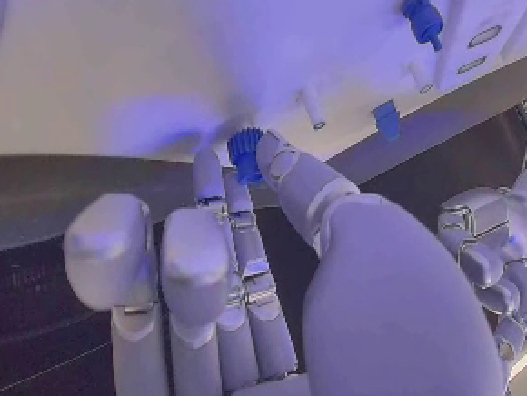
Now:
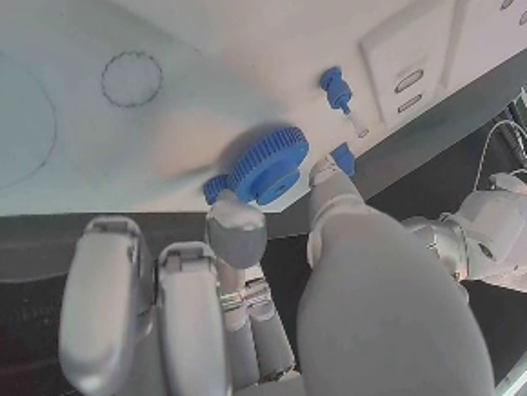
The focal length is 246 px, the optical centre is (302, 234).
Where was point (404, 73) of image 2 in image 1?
[485, 25]
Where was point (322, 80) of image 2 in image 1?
[407, 3]
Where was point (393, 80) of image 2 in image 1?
[473, 30]
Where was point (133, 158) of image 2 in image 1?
[131, 65]
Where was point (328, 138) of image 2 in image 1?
[378, 90]
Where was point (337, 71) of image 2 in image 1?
out of view
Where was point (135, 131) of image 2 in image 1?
[139, 11]
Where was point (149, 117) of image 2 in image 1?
out of view
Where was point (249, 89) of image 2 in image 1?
out of view
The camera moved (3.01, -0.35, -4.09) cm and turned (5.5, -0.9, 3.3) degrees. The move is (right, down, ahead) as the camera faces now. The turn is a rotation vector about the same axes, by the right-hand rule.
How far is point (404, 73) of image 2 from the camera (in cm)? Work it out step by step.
In image 1: (485, 25)
Lens distortion: too large to triangulate
Estimated depth ≈ 14.3 cm
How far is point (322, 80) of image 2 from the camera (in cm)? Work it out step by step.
In image 1: (407, 3)
Lens distortion: too large to triangulate
Estimated depth ≈ 12.8 cm
